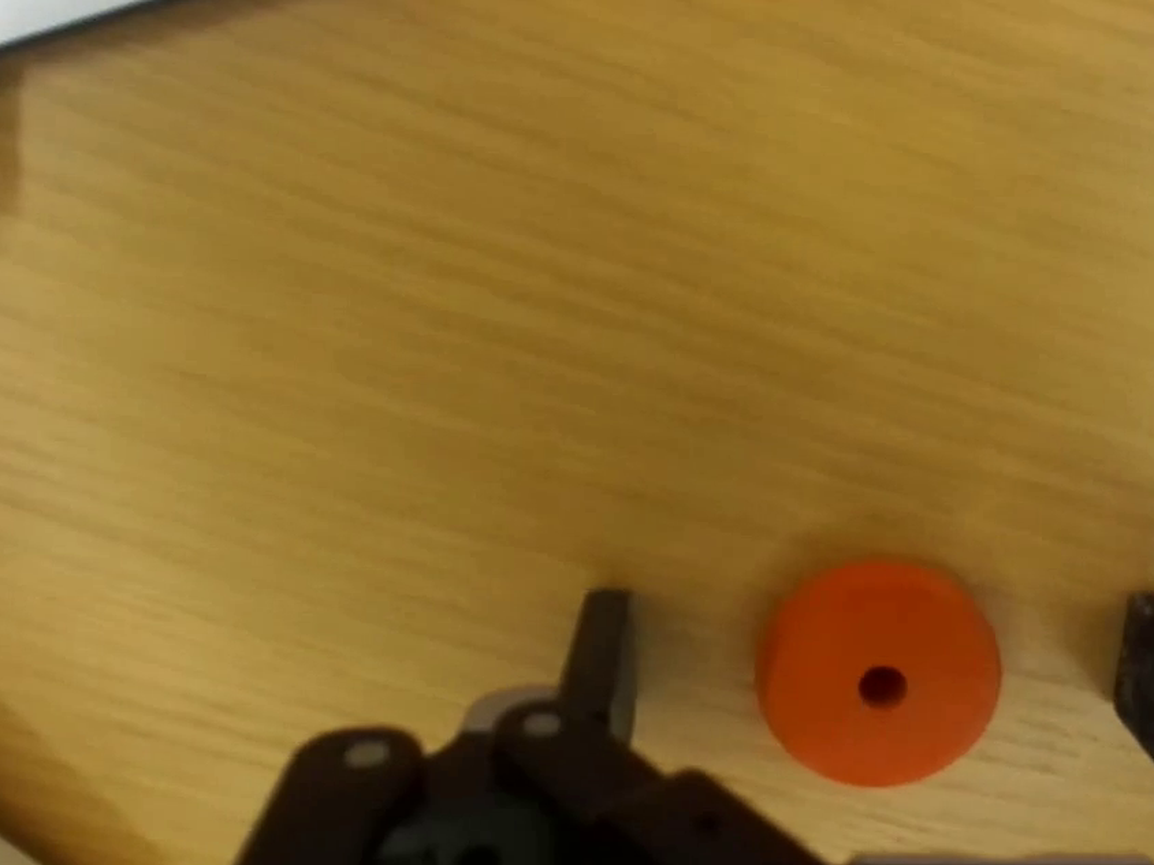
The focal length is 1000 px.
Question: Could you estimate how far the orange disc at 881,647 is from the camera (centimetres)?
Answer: 15.2 cm

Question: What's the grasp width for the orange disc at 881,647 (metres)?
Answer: 0.037 m

